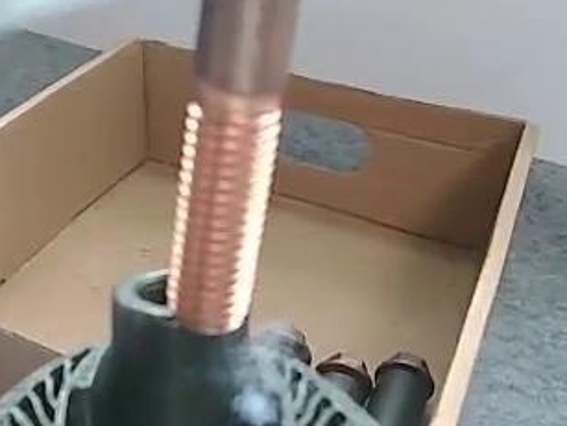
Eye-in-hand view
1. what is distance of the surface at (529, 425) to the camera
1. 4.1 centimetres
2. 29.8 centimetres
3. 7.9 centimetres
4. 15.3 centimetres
2. 29.8 centimetres
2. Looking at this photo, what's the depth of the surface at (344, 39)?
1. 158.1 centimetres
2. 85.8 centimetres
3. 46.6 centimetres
3. 46.6 centimetres
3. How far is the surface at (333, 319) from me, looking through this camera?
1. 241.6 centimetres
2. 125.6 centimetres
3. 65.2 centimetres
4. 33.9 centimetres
4. 33.9 centimetres
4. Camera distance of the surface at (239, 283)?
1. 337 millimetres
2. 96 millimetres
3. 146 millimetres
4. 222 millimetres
2. 96 millimetres
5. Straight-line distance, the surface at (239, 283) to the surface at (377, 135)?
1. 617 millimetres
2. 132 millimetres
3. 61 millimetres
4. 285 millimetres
4. 285 millimetres
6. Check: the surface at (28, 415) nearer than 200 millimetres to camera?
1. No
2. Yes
2. Yes
